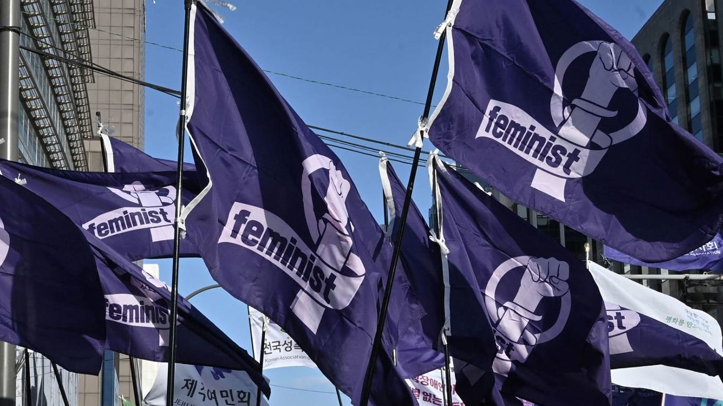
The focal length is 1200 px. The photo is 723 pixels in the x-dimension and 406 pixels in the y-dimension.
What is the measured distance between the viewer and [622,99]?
30.8 feet

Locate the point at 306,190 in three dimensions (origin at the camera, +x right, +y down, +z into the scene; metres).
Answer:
(-0.42, -0.09, 9.14)

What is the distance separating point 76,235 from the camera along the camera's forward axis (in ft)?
34.1

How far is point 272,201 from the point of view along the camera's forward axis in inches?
356

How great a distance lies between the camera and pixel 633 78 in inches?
373

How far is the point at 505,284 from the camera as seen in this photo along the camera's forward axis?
1088cm

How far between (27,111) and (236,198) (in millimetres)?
21590

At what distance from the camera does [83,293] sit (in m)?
10.5

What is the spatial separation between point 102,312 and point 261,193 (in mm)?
2423

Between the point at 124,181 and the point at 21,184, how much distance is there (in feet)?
5.60

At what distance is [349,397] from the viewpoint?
9.04 metres

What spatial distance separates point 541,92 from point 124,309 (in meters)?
4.49

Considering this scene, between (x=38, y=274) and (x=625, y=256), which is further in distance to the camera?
(x=625, y=256)

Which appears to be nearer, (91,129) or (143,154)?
(143,154)

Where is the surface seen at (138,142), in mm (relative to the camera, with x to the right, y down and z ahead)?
(-13374, -3643, 71805)

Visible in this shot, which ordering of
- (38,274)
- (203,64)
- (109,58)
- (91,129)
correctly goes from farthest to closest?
1. (109,58)
2. (91,129)
3. (38,274)
4. (203,64)

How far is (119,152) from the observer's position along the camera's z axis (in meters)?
15.0

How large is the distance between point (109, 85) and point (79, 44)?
29778mm

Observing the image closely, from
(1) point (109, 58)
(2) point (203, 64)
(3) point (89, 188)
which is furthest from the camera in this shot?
(1) point (109, 58)

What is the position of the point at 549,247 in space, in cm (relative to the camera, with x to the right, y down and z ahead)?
(173, 41, 1099)

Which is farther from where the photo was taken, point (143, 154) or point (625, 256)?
point (625, 256)

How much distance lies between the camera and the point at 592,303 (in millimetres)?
10733

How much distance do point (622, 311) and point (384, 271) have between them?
4.18 m
